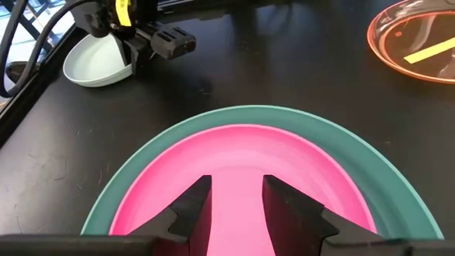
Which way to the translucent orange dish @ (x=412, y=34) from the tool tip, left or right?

right

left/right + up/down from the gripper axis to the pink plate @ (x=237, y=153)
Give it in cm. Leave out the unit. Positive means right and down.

(1, 3)

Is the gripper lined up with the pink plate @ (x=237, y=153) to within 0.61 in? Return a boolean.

False

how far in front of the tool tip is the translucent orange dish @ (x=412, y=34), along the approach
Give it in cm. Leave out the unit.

22

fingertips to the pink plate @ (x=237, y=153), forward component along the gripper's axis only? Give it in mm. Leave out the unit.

117

